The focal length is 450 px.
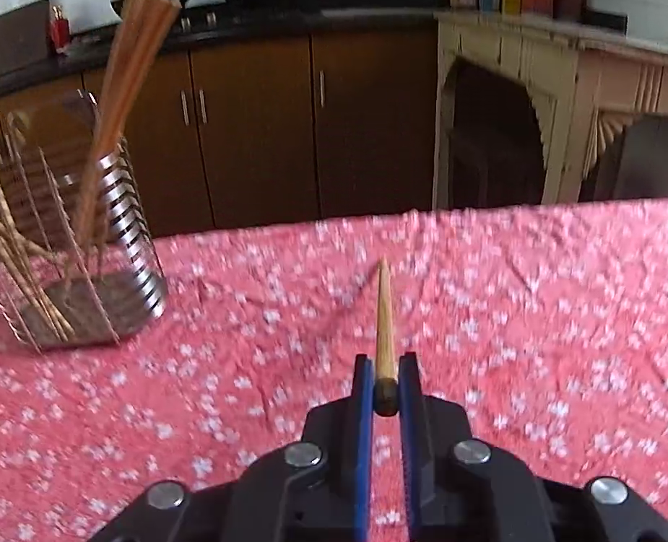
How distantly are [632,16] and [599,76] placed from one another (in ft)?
3.46

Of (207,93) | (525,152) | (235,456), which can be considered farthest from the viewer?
(207,93)

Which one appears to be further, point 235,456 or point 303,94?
point 303,94

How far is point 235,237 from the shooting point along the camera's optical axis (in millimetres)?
400

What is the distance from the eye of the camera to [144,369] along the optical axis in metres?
0.27

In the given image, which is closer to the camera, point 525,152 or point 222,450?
point 222,450

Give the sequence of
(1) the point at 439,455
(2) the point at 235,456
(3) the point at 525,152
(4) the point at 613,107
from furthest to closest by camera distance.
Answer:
(3) the point at 525,152, (4) the point at 613,107, (2) the point at 235,456, (1) the point at 439,455

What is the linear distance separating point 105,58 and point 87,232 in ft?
3.87

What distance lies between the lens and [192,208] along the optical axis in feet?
4.70

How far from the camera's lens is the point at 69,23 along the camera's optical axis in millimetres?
1418

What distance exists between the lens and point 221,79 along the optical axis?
1.20 meters

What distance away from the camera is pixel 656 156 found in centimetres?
120.1

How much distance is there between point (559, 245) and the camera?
1.210 ft

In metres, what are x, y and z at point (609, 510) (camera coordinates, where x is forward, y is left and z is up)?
(0.051, -0.041, -0.038)

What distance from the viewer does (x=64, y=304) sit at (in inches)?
12.19

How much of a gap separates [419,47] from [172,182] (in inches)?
34.93

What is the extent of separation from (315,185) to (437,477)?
141.9 cm

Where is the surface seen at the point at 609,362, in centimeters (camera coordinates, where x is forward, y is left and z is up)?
(24.8, -18.0, -6.2)

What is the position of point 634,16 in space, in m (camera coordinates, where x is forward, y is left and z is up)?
(1.118, -1.043, 0.914)

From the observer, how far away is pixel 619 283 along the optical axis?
317 millimetres

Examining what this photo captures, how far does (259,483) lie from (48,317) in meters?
0.28

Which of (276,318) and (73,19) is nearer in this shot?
(276,318)

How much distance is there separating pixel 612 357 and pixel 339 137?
1222 millimetres
